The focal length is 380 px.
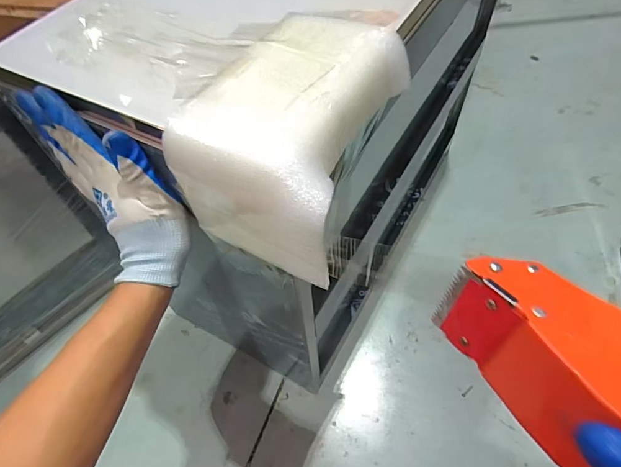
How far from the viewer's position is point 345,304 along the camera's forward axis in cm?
73.9

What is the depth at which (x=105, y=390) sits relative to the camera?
1.004 feet

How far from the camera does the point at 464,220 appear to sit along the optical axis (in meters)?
0.925

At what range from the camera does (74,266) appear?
780 mm

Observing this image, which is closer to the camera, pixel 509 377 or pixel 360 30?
pixel 509 377

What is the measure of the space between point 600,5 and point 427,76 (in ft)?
3.558

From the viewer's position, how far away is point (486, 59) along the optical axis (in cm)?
125.7

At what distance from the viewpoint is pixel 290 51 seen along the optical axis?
307 millimetres

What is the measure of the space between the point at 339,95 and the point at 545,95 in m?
1.139

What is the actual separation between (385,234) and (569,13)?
3.943 ft

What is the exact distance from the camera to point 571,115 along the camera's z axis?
1.107 metres

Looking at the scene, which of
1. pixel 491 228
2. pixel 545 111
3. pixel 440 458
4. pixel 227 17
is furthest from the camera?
pixel 545 111

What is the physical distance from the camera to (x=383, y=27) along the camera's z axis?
0.320 meters

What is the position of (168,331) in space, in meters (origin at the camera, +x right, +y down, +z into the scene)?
(-0.305, 0.210, 0.800)

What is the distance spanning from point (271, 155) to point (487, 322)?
16.8 cm

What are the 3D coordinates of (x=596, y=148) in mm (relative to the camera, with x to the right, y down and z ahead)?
(742, -220, 1045)

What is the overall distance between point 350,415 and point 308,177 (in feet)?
1.899

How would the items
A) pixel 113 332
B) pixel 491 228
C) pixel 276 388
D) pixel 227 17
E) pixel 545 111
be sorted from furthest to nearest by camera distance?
pixel 545 111 > pixel 491 228 > pixel 276 388 > pixel 227 17 > pixel 113 332

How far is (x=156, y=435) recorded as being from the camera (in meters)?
0.674

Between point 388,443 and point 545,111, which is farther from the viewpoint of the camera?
point 545,111

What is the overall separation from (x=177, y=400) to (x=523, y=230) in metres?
0.837

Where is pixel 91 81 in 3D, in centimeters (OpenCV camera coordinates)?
(-18.4, -12.7, 32.3)

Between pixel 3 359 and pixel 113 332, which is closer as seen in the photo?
pixel 113 332
